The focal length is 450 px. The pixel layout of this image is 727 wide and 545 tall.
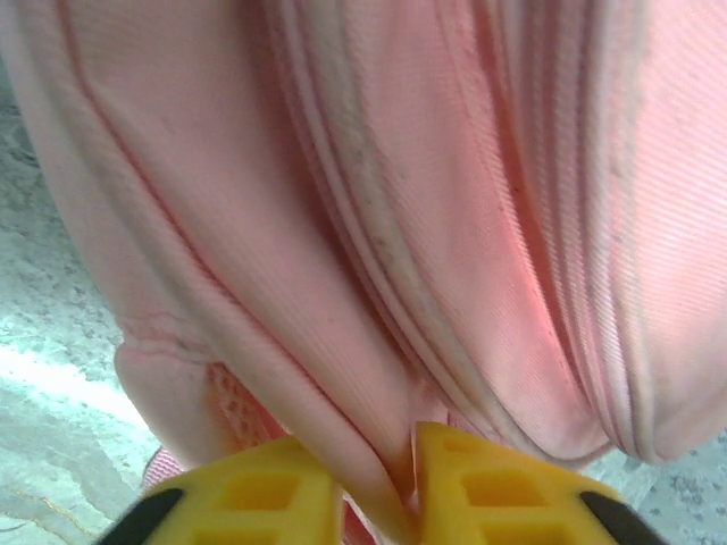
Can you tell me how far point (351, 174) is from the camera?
0.218 ft

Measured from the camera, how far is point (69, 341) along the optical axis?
0.378 feet

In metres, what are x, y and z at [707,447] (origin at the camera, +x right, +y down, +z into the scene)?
(0.555, 0.287, 0.724)

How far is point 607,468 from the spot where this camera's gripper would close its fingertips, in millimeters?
502

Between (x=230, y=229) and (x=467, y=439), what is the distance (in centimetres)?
5.3

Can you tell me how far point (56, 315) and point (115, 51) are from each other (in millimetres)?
78

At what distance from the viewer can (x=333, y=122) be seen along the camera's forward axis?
2.52 inches

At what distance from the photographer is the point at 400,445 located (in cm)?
7.4

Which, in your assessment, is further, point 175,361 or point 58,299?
point 58,299

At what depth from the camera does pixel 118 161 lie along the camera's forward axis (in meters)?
0.062

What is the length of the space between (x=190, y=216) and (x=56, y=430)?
3.88 inches

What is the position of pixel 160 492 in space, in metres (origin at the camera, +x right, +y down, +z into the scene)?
(-0.029, 0.031, 0.062)

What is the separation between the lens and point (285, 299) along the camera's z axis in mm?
65

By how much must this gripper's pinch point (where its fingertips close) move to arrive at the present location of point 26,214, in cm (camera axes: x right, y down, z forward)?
(-7.9, -4.8, 0.7)

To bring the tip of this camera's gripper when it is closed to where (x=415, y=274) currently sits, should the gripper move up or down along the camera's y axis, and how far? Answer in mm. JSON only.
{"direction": "up", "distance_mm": 35}

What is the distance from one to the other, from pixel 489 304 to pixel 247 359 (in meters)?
0.044

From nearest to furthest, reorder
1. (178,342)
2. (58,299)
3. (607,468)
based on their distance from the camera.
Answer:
(178,342) < (58,299) < (607,468)

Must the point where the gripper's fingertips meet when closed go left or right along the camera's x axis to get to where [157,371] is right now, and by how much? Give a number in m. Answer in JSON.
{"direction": "left", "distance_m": 0.043}

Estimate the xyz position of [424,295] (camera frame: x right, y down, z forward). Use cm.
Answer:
(0.9, 0.4, 7.4)

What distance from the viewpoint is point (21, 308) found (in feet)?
0.348

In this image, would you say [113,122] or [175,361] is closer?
[113,122]

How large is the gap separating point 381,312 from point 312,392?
18 millimetres

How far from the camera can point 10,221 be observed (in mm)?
99

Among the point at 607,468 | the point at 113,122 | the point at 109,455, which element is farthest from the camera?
the point at 607,468

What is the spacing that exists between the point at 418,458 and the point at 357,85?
58 millimetres

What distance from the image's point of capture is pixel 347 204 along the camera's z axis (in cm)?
6.9
